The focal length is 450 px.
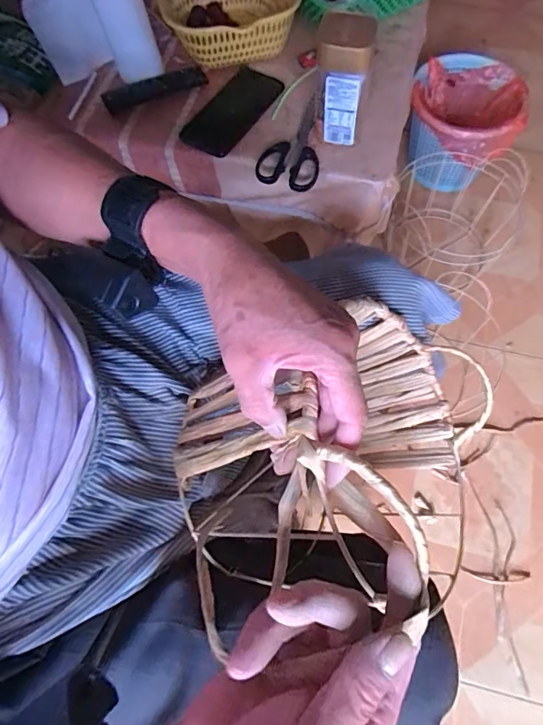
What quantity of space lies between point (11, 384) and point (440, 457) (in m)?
0.41

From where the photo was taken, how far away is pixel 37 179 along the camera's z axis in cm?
32.3

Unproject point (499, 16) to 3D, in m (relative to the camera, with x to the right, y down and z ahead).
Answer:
(0.670, -1.022, 1.187)

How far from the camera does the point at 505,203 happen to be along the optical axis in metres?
1.03

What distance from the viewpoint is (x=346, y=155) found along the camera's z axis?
0.58m

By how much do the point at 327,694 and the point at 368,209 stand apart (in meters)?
0.55

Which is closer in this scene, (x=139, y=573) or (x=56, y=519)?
(x=56, y=519)

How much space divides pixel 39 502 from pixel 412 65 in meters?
0.73

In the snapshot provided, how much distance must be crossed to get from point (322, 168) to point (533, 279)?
65.4 cm

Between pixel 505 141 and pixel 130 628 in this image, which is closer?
pixel 130 628

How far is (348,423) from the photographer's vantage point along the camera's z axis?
0.884ft

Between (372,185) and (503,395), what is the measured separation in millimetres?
540

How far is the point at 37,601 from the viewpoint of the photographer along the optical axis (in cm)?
37.0

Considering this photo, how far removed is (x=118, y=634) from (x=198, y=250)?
30.3 centimetres

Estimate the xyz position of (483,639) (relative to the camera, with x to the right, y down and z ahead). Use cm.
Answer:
(35.2, 45.0, 74.7)

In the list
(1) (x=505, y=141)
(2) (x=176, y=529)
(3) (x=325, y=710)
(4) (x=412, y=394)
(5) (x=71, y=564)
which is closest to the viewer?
(3) (x=325, y=710)

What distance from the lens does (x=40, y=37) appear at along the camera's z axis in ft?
1.97

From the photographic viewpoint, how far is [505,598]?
76.7cm

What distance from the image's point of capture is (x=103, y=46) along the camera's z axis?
612 mm

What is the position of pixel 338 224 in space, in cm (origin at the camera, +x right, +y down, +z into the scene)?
(9.9, -20.4, 63.4)

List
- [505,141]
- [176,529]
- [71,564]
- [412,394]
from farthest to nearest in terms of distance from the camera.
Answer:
[505,141]
[412,394]
[176,529]
[71,564]

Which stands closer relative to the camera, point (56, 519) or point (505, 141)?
point (56, 519)

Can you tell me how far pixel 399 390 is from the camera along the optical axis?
19.81 inches
